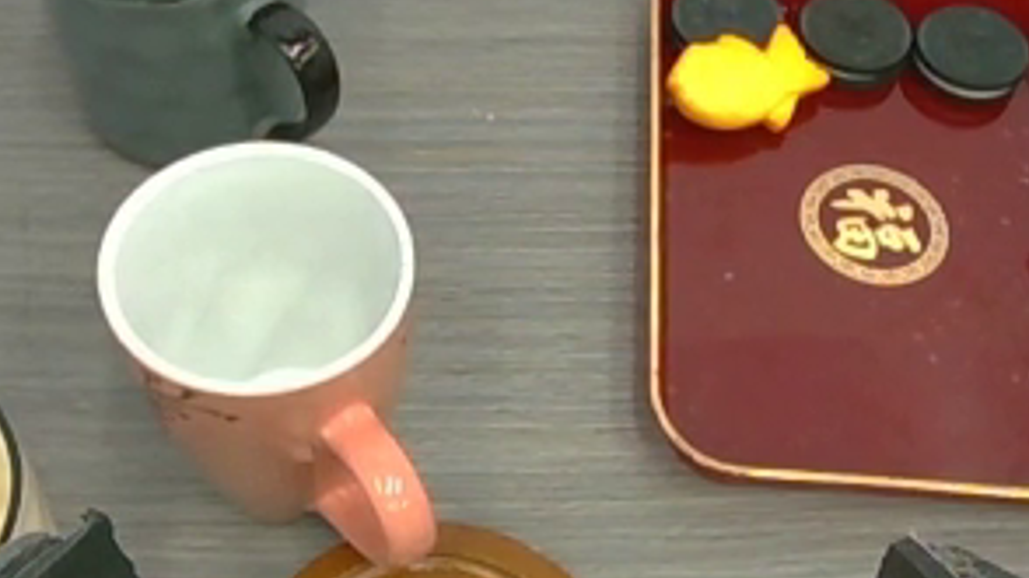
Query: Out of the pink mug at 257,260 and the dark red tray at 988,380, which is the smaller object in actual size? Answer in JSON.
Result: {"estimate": "pink mug"}
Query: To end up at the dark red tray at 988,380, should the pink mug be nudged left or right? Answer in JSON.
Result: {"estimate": "right"}
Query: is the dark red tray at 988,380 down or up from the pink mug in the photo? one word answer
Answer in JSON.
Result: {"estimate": "down"}
